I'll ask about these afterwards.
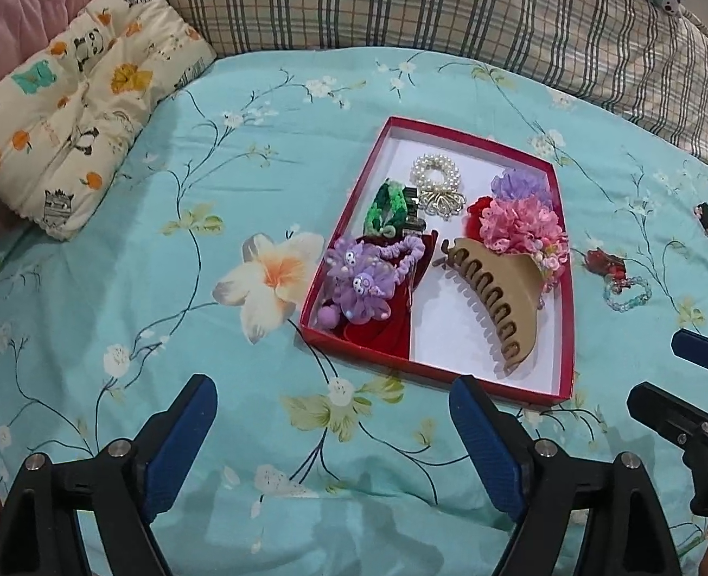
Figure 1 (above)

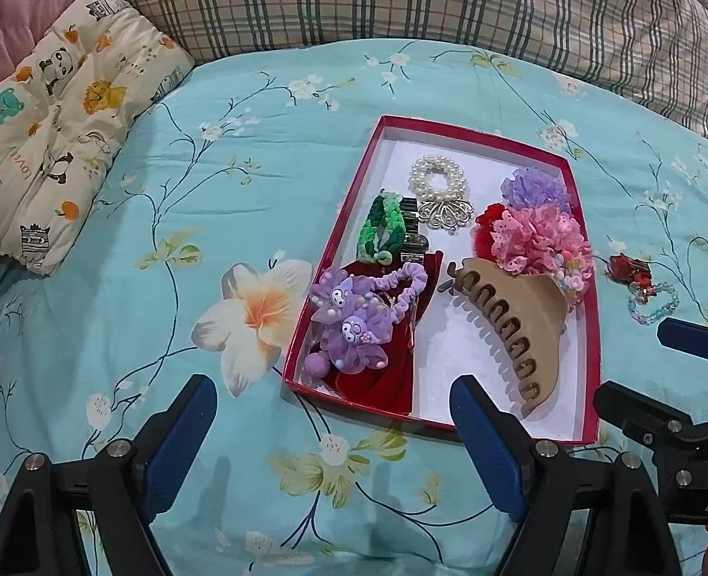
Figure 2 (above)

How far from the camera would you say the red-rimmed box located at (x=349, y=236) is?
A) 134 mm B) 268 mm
B
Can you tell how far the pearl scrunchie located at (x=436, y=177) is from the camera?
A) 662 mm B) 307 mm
B
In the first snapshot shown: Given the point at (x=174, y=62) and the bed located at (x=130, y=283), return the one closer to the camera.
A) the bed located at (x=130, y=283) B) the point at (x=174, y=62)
A
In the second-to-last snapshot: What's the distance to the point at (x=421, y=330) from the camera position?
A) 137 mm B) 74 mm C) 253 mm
C
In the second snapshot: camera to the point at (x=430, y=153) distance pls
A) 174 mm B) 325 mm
B
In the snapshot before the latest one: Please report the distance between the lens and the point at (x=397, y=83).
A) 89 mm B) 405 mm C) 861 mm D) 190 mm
B
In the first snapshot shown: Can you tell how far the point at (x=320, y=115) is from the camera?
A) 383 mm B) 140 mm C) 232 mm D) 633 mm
A
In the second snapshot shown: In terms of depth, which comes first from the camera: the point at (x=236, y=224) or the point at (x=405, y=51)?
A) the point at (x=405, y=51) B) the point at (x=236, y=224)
B
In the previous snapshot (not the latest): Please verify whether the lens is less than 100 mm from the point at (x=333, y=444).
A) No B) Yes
A
